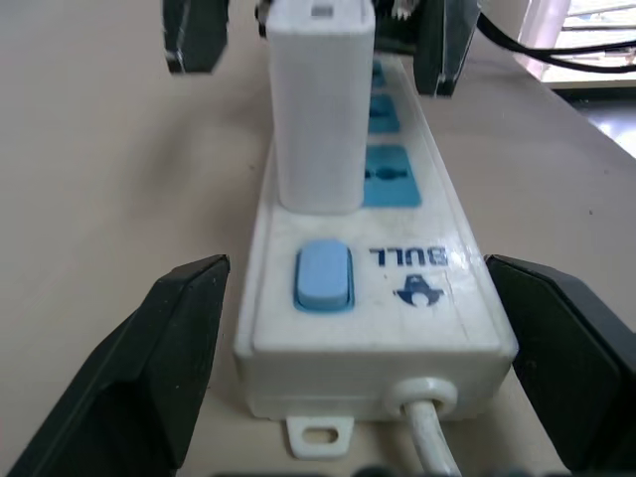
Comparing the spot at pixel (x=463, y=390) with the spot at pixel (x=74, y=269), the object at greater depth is the spot at pixel (x=74, y=269).
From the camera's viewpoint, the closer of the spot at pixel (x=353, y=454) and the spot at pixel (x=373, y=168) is the spot at pixel (x=353, y=454).
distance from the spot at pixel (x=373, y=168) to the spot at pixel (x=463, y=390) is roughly 6.6 cm
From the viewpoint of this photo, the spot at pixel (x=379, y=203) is 10.7 cm away.
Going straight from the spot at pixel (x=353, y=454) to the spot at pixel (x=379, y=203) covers 6.3 cm.
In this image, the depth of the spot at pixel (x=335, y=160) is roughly 9.1 cm.
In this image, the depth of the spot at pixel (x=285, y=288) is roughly 8.7 cm.
